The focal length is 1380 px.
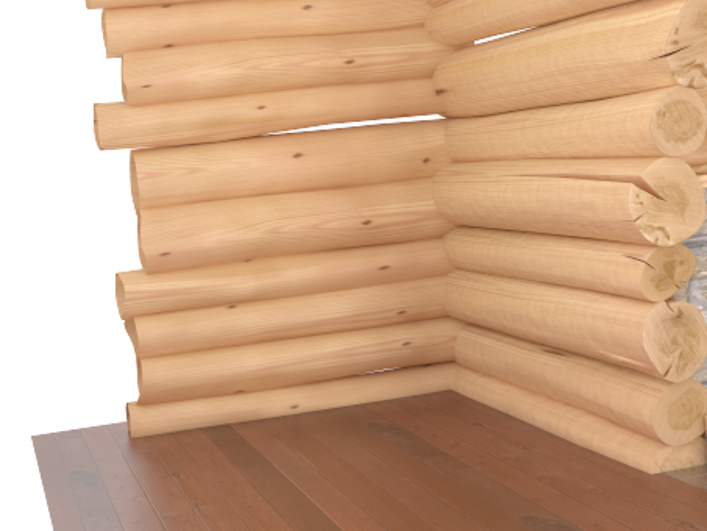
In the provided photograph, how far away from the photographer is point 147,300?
31.3 feet

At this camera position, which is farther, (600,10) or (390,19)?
(390,19)

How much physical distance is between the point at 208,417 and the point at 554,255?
289 centimetres

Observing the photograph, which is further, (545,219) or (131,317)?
(131,317)

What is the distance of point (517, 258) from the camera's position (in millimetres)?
8728

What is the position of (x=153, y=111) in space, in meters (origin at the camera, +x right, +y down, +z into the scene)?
(-1.37, -1.06, 9.48)

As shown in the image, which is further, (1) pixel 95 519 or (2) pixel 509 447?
(2) pixel 509 447

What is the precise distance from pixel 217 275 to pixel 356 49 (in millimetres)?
1876

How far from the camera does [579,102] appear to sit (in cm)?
815

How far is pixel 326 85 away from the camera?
9.84 meters

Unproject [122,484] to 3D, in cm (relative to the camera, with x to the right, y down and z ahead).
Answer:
(-136, 129, 824)

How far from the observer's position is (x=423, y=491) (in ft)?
24.2

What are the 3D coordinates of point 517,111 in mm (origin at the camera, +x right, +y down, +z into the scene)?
(1064, -999, 8944)

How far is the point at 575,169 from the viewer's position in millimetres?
7788

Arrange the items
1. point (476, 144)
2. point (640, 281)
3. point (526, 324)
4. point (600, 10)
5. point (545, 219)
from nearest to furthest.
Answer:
point (640, 281), point (600, 10), point (545, 219), point (526, 324), point (476, 144)

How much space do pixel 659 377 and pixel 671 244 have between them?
2.37ft

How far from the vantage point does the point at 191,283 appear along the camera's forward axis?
31.5 ft

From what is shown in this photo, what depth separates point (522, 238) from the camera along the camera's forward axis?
8816 mm

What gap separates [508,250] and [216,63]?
2418 millimetres

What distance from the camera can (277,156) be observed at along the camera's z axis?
32.0 ft

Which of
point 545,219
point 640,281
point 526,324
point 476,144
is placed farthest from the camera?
point 476,144

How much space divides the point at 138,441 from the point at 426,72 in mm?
3302

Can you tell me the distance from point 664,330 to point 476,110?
9.43ft
